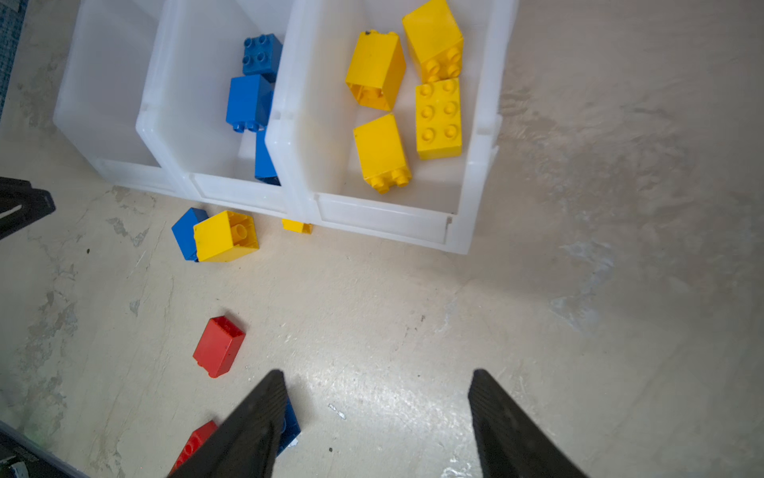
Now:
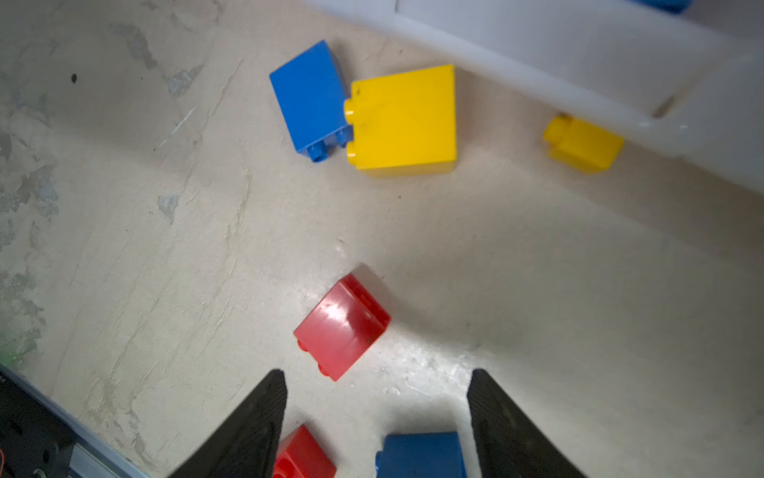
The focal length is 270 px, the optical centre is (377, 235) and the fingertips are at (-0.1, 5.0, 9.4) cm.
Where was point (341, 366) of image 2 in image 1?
[218, 369]
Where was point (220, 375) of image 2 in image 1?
[165, 404]
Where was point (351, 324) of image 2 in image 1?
[218, 341]
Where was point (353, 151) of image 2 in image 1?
[199, 253]
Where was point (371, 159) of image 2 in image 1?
[206, 254]
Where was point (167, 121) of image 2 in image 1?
[133, 261]
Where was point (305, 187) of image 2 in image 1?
[198, 275]
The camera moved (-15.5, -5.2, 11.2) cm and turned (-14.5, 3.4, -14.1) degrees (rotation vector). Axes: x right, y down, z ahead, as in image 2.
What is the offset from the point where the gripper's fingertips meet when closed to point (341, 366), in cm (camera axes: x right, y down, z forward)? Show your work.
In image 1: (218, 369)
Lens distortion: small
Corrected for the turn = (218, 369) rotated by (14.5, -3.4, 14.1) degrees = (189, 254)
Shift in x = 189 - 341 = -152 px
Pixels from centre = 189 - 377 = -188 px
Depth = (focal length * move right - pixels from centre * move ahead) / shift = (270 * (-15.5) - (-188) * 11.2) / (-152) = (-4185 - (-2105.6)) / (-152) = -2079.4 / (-152) = 13.7 cm
Right of the camera: about -1.8 cm
Down from the camera: about 6.2 cm
From the fingertips = (right, down, depth) - fingertips = (-1.8, 6.2, 13.7) - (-0.1, 5.0, 9.4) = (-1.7, 1.2, 4.3) cm
Is that point where the fingertips would close? no
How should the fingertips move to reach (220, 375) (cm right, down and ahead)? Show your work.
In image 1: (165, 404)
Lens distortion: small
Corrected for the turn = (165, 404) rotated by (14.5, -3.4, 14.1) degrees = (134, 273)
Shift in y = 273 - 375 = -102 px
Pixels from centre = 273 - 235 = 38 px
Depth = (focal length * move down - pixels from centre * move ahead) / shift = (270 * (-5.2) - 38 * 11.2) / (-102) = (-1404 - 425.6) / (-102) = -1829.6 / (-102) = 17.9 cm
Right of the camera: about -10.5 cm
Down from the camera: about 8.7 cm
From the fingertips = (right, down, depth) - fingertips = (-10.5, 8.7, 17.9) - (-0.1, 5.0, 9.4) = (-10.4, 3.7, 8.5) cm
Is that point where the fingertips would close? no
